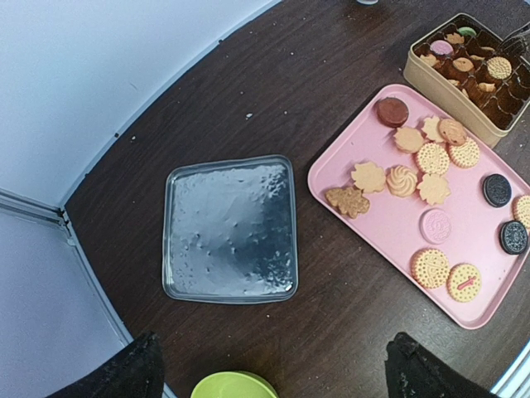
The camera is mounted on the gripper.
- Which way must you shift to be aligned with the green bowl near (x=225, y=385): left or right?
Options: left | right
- left
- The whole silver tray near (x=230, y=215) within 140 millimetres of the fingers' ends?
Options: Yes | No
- No
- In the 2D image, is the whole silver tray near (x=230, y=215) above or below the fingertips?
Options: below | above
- above
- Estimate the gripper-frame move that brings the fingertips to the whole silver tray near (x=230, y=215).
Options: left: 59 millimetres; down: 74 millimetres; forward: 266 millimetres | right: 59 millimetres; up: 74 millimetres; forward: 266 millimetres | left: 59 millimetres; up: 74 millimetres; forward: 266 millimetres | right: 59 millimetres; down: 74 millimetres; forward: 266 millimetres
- left: 59 millimetres; down: 74 millimetres; forward: 266 millimetres
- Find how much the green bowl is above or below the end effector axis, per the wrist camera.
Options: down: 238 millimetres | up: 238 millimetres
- down: 238 millimetres
